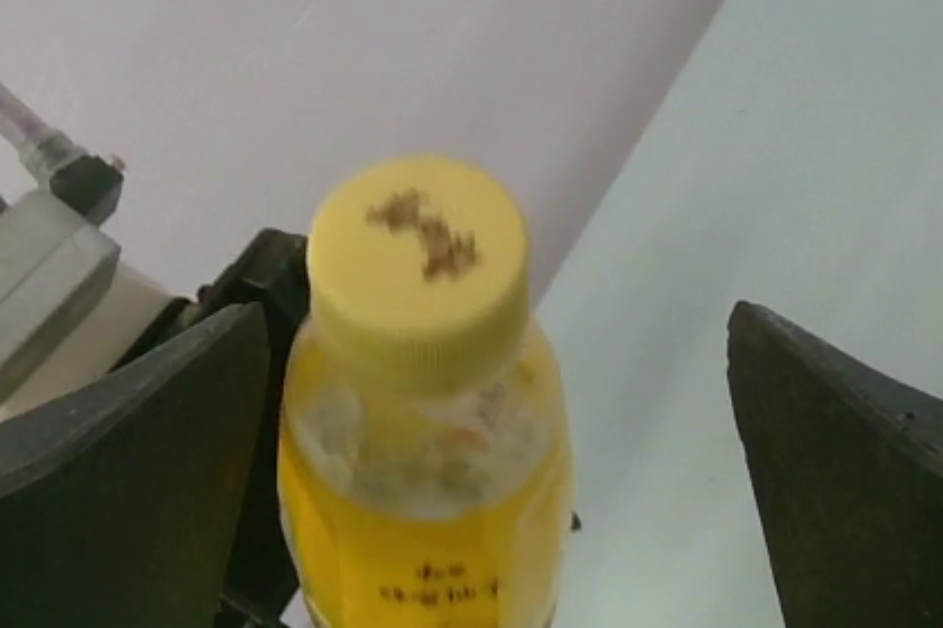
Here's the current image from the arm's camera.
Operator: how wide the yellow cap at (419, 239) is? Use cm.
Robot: Looks like 2.9 cm.
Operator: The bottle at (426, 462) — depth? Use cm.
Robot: The camera is 13.8 cm from the bottle at (426, 462).
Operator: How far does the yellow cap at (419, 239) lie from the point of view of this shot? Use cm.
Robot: The depth is 11.7 cm.
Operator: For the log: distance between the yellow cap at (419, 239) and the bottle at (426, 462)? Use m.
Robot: ~0.041 m
